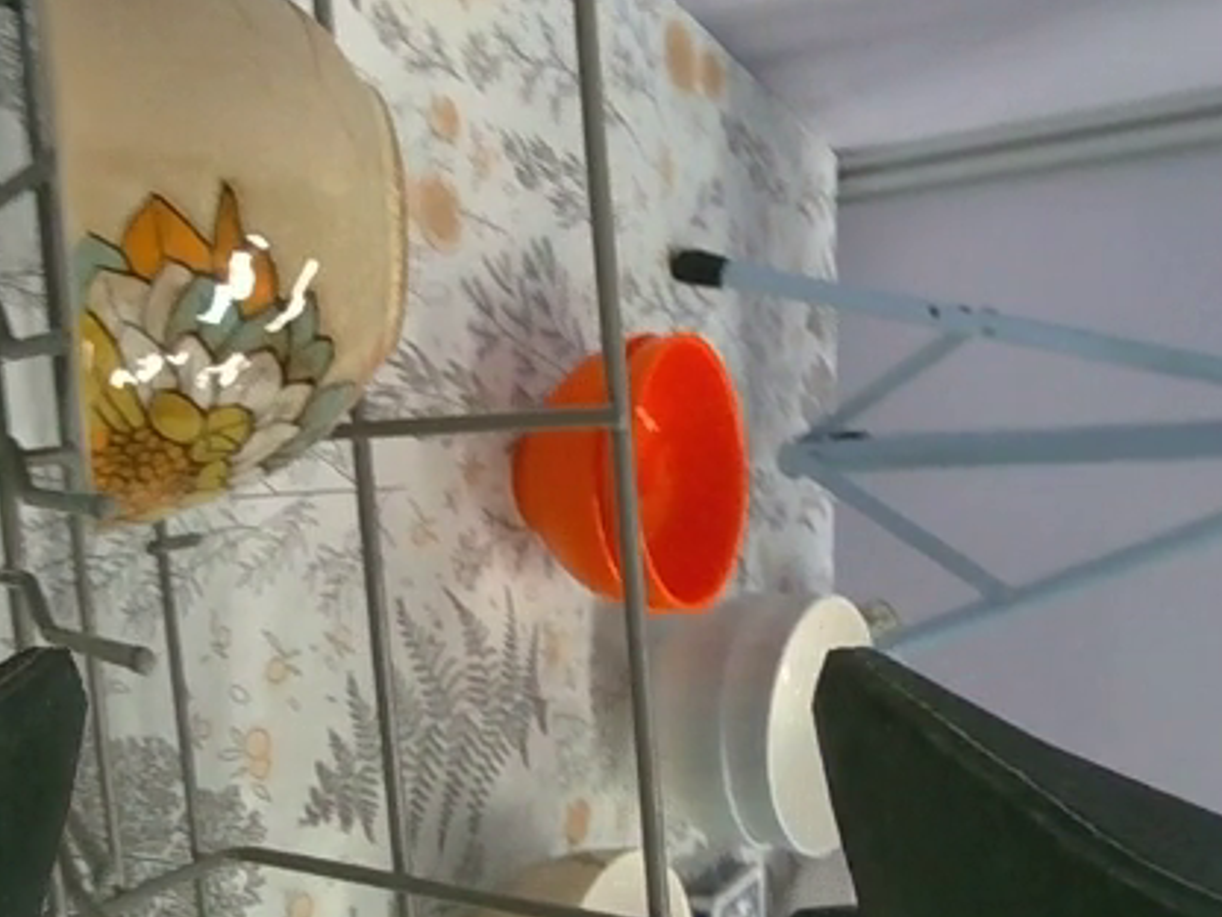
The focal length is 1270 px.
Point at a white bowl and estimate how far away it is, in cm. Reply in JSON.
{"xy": [738, 653], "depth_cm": 54.6}
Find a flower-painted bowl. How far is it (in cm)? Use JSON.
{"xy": [221, 119], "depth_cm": 20.3}
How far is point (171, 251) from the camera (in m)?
0.20
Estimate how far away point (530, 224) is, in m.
0.54
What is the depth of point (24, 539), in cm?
33.1
